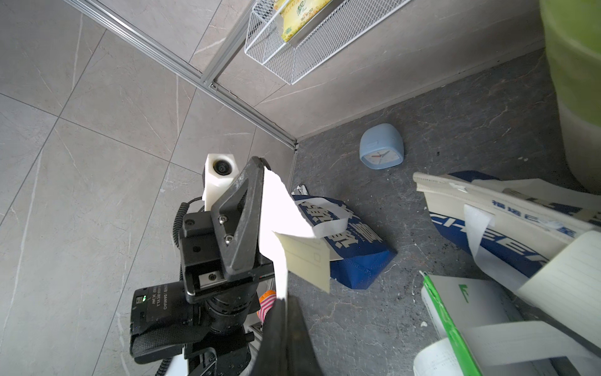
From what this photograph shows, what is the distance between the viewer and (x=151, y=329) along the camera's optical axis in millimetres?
186

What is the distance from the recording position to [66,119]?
515mm

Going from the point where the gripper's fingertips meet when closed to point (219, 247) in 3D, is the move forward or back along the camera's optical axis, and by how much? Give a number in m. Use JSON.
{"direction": "forward", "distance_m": 0.074}

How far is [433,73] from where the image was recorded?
0.528 m

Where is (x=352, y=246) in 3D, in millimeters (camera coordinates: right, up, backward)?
(120, -102, -400)

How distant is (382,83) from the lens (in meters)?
0.591

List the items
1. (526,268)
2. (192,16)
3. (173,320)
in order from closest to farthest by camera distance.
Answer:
(173,320), (526,268), (192,16)

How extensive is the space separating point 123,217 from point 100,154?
167 mm

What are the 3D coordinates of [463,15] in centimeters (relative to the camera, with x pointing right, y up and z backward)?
(33.8, 31.4, -40.9)

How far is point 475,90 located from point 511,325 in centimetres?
46.7

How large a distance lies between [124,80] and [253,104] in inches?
15.29

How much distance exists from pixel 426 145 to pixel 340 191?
0.821ft

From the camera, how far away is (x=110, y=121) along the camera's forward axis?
569 millimetres

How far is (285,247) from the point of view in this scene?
0.123 meters

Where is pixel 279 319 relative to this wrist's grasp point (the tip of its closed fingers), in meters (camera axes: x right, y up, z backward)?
(-0.005, 0.005, 0.017)

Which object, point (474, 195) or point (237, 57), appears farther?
point (237, 57)

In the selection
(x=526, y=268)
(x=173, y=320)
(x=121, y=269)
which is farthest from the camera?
(x=121, y=269)

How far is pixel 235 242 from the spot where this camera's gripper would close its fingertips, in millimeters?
70

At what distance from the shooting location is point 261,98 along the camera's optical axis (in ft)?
2.498

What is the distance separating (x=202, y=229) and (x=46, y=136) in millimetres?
605

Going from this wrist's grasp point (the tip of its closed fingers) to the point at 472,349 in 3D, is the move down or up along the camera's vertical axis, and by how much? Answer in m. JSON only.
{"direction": "down", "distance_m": 0.074}

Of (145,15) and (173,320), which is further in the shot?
(145,15)

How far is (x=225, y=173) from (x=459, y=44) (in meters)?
0.567

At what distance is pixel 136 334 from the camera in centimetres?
18.0

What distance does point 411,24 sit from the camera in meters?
0.444

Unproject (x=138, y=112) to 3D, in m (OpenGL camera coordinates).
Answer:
(-0.438, 0.204, -0.610)

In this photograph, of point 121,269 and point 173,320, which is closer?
point 173,320
